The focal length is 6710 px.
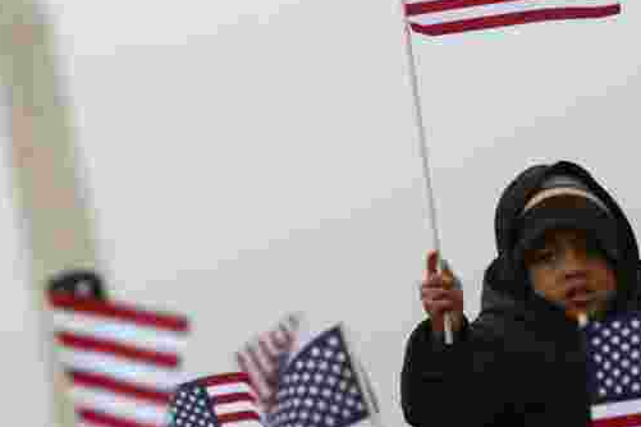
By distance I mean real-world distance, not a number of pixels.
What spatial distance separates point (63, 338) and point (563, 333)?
21.2ft

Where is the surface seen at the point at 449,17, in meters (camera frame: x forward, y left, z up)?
(22.71, -0.44, 0.66)

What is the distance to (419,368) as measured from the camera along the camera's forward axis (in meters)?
19.8

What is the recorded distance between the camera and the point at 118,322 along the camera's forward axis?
14.1m

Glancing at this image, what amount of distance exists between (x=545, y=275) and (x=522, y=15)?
279cm

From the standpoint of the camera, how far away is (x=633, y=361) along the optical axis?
18094mm

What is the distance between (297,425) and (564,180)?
265cm

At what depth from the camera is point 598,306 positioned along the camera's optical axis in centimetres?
2030

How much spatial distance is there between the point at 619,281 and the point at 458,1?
2737 mm

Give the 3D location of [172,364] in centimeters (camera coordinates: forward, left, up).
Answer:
(1414, 31, -32)

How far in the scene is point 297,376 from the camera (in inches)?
705

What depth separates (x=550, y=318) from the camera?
67.1ft

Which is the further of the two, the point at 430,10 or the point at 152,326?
the point at 430,10

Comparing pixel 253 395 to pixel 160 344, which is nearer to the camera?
pixel 160 344

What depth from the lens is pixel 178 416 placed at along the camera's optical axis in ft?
73.4

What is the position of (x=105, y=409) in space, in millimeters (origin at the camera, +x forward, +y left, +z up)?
(14042, 450, -411)

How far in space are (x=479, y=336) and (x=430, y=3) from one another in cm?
262

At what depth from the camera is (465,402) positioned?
19950 millimetres

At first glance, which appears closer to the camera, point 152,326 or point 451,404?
point 152,326

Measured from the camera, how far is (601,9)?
23277mm

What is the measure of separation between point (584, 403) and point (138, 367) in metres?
6.62
